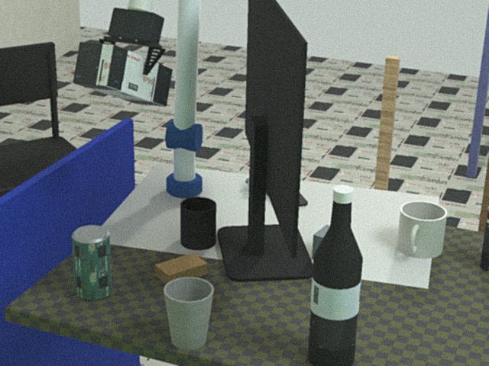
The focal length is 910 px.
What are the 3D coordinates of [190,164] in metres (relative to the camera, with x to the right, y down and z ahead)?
(-0.120, -0.042, 2.019)

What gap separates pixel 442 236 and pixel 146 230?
0.599 metres

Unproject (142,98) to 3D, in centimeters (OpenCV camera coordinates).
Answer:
(-18.1, -15.0, 161.4)

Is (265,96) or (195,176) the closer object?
(265,96)

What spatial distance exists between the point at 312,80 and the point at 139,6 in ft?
14.720

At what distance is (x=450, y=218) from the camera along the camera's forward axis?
413.5cm

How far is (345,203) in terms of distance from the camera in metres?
1.352

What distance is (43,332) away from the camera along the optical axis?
192.6 centimetres

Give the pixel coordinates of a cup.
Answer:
(189,313)

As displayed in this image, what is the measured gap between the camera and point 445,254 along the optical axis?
1.817m

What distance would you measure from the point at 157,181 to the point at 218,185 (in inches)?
5.70

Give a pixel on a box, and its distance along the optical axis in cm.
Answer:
(181,268), 169.0 cm

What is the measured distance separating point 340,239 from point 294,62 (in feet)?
0.921

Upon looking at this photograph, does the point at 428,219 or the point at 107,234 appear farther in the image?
the point at 428,219

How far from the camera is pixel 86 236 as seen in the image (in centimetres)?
158.5

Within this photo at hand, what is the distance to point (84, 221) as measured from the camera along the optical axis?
79.07 inches

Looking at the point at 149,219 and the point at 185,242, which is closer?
the point at 185,242

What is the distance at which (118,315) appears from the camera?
1581 millimetres

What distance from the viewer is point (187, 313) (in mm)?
1451
